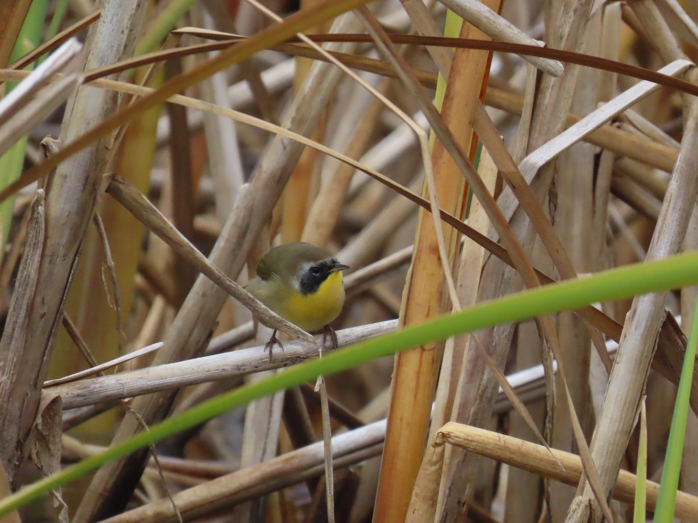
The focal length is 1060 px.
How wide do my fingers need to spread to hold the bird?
58 mm.
